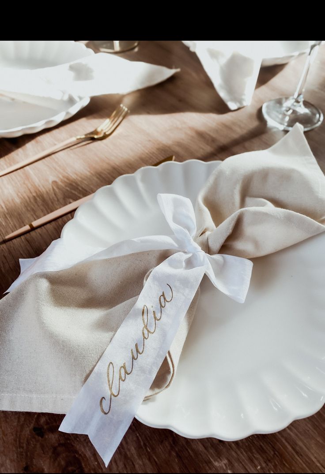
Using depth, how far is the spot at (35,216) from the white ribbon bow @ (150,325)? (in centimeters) 22.7 centimeters.
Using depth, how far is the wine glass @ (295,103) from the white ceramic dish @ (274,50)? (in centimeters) 10.7 centimeters.
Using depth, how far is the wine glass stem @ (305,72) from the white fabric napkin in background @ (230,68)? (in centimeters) 10.7 centimeters.
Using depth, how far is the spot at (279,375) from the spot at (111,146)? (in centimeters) 37.5 centimeters.
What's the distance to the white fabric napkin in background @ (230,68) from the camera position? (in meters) 0.831 meters.
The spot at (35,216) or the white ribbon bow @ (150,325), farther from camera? The spot at (35,216).
